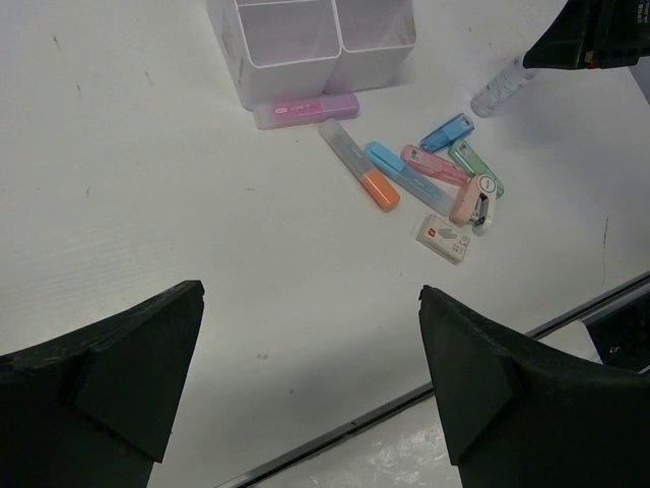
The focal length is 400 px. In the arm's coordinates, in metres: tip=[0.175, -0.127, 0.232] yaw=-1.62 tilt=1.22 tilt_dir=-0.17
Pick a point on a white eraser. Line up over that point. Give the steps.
White eraser: pixel (439, 234)
Going straight down, the gripper lands at: (241, 341)
Gap right in the picture ≈ 0.199 m
Gap up in the picture ≈ 0.119 m
Picture right, in the arm's axes = (cos(yaw), sin(yaw)) = (cos(-1.62), sin(-1.62)) = (-0.049, -0.999)
Picture up, in the arm's axes = (-sin(yaw), cos(yaw)) = (0.999, -0.049)
Move = gap right × picture right + gap up × picture up = 0.199 × (-0.049, -0.999) + 0.119 × (0.999, -0.049) = (0.109, -0.205) m
Target = tip + move = (0.175, -0.127) + (0.109, -0.205) = (0.284, -0.332) m
Length of the move = √(0.109² + (-0.205)²) = 0.232 m
Lined up already (within 0.02 m)? 0.232 ≥ 0.02, so no
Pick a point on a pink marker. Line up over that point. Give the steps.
Pink marker: pixel (271, 116)
Going straight down, the gripper lands at: (241, 341)
Gap right in the picture ≈ 0.013 m
Gap up in the picture ≈ 0.226 m
Picture right, in the arm's axes = (cos(yaw), sin(yaw)) = (cos(-1.62), sin(-1.62)) = (-0.049, -0.999)
Picture up, in the arm's axes = (-sin(yaw), cos(yaw)) = (0.999, -0.049)
Move = gap right × picture right + gap up × picture up = 0.013 × (-0.049, -0.999) + 0.226 × (0.999, -0.049) = (0.225, -0.024) m
Target = tip + move = (0.175, -0.127) + (0.225, -0.024) = (0.400, -0.151) m
Length of the move = √(0.225² + (-0.024)²) = 0.226 m
Lined up already (within 0.02 m)? 0.226 ≥ 0.02, so no
